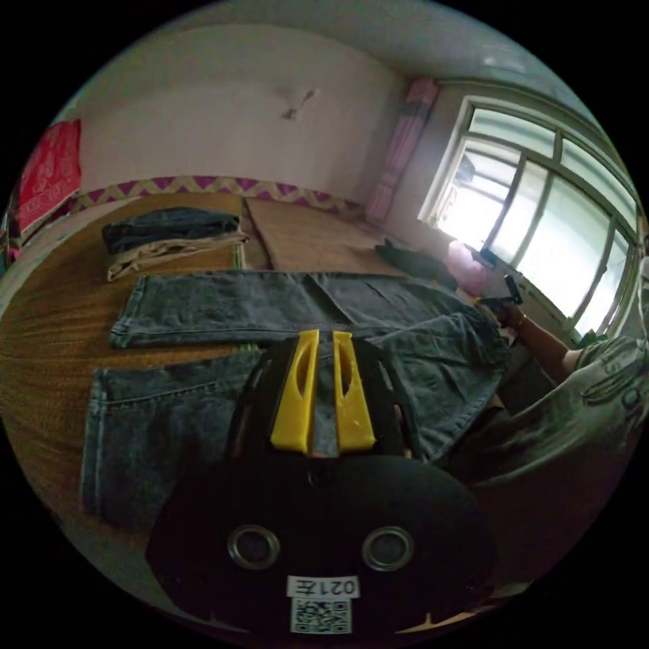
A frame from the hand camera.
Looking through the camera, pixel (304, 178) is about 71.9 in away.
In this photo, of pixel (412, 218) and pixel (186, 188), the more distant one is pixel (412, 218).
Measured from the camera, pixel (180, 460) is 5.8 in away.
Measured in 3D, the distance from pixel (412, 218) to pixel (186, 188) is 101.0 in.
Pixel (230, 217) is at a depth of 22.0 in.
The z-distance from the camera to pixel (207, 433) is 7.2 in.
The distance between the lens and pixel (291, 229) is 38.2 in.
